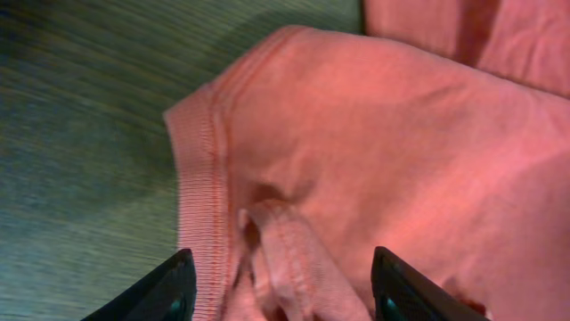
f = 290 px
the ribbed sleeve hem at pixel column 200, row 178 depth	5 inches.
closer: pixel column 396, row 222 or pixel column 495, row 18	Pixel column 396, row 222.
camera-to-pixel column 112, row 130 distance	5 inches.
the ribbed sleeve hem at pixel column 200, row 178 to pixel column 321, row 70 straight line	3 inches.
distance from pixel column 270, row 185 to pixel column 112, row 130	3 inches.
